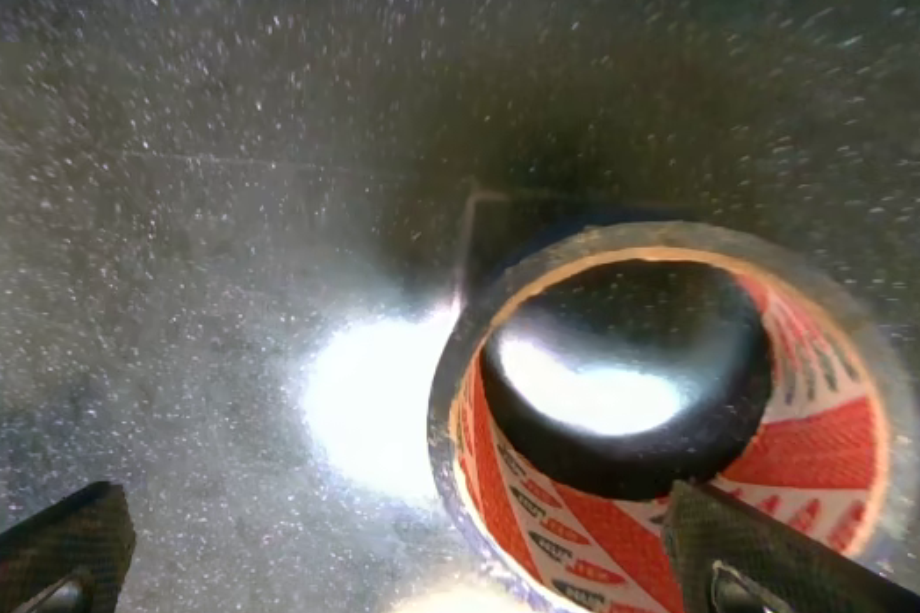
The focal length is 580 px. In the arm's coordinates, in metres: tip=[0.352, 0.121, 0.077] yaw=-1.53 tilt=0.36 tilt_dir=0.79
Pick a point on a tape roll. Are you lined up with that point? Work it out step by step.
Tape roll: pixel (826, 466)
Going straight down, the gripper lands at: (425, 443)
Error right in the image ≈ 0.081 m
Error up in the image ≈ -0.003 m
Image right, in the arm's axes = (cos(yaw), sin(yaw)) = (cos(-1.53), sin(-1.53)) = (0.041, -0.999)
Image up, in the arm's axes = (-sin(yaw), cos(yaw)) = (0.999, 0.041)
Move = error right * image right + error up * image up = 0.081 * (0.041, -0.999) + (-0.003) * (0.999, 0.041) = (0.000, -0.081) m
Target = tip + move = (0.352, 0.121) + (0.000, -0.081) = (0.352, 0.040) m
Length of the move = sqrt(0.000^2 + (-0.081)^2) = 0.081 m
Lined up (within 0.02 m)? 0.081 >= 0.02, so no
